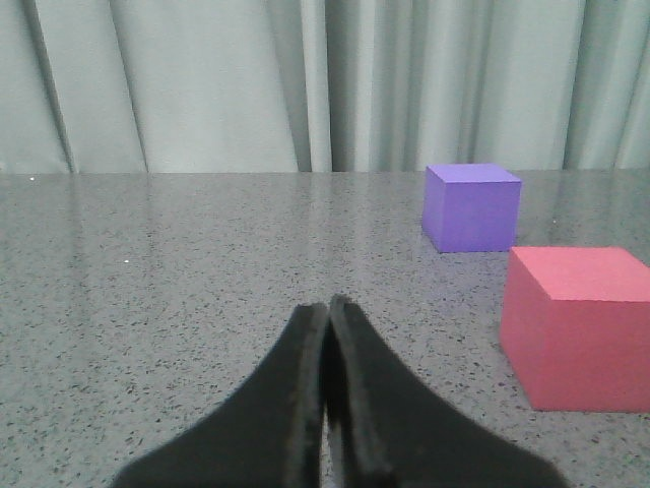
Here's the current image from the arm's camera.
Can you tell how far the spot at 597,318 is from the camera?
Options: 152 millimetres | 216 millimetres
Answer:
216 millimetres
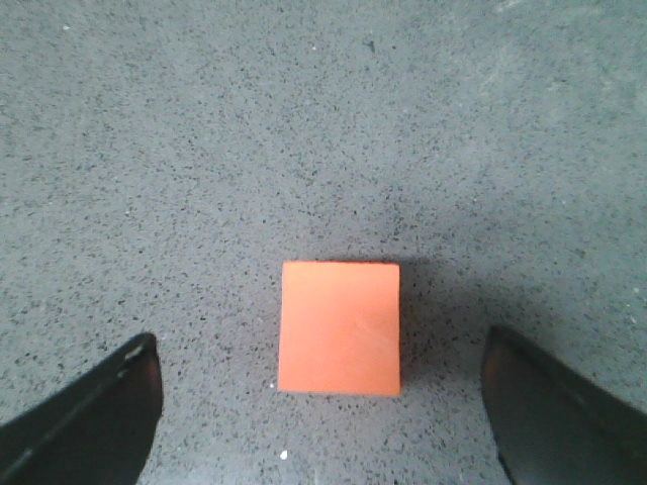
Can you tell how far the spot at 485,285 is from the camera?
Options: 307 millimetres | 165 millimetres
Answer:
307 millimetres
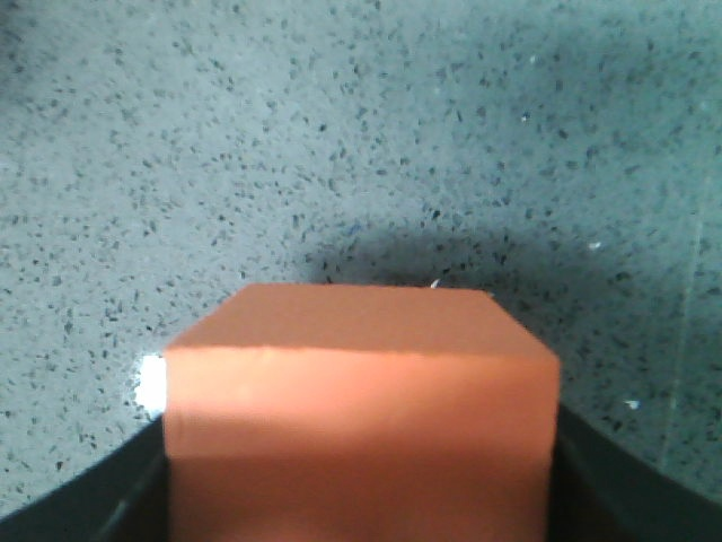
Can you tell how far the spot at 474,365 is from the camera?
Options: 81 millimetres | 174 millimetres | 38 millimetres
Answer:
81 millimetres
